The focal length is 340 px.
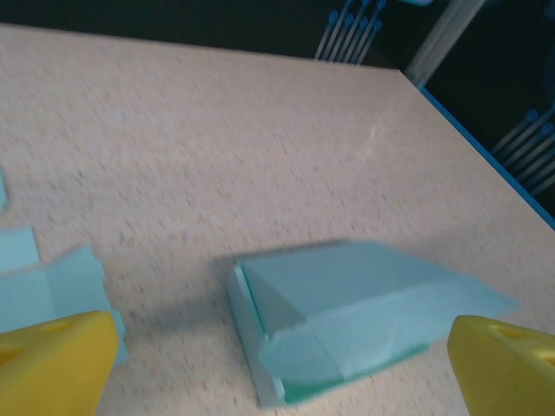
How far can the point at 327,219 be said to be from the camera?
398 millimetres

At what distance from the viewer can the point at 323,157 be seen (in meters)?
0.474

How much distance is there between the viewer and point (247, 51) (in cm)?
59.4

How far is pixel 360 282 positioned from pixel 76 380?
19.4 centimetres

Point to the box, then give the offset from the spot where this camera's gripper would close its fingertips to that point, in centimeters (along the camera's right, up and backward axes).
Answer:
(347, 321), offset (3.8, -3.1, -9.8)

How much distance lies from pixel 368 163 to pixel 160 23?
375mm

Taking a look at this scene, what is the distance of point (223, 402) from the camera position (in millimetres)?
245

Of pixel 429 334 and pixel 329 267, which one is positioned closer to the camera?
pixel 429 334

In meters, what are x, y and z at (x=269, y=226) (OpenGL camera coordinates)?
(-0.009, -0.020, -0.363)

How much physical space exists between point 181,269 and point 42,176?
15.9cm

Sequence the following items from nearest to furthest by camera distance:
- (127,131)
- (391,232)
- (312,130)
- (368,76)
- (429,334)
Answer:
(429,334) → (127,131) → (391,232) → (312,130) → (368,76)

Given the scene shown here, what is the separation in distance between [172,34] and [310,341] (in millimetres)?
515

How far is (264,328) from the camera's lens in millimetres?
243

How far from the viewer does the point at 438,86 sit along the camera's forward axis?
766 millimetres

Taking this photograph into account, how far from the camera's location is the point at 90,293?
0.250m

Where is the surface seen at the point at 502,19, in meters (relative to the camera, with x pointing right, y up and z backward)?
(0.427, 0.357, -0.634)

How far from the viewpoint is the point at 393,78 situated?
0.740 m

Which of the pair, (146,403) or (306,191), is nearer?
(146,403)
